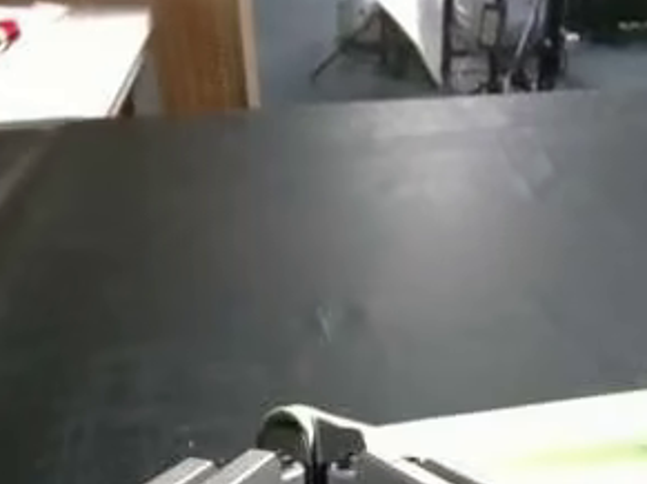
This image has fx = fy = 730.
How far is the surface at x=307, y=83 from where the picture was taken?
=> The estimated depth of the surface at x=307, y=83 from the camera is 332.5 centimeters.
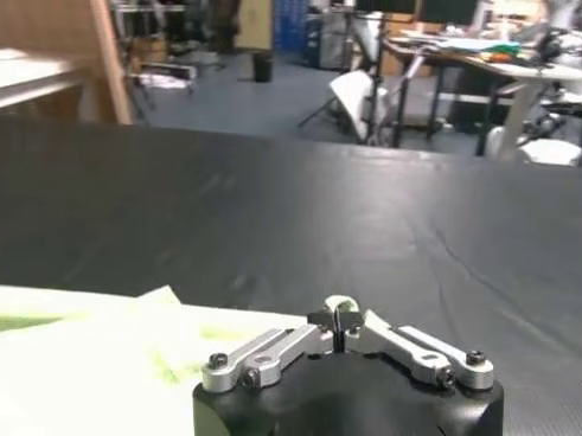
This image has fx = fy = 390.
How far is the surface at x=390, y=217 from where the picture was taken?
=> The estimated depth of the surface at x=390, y=217 from the camera is 34.7 centimeters.
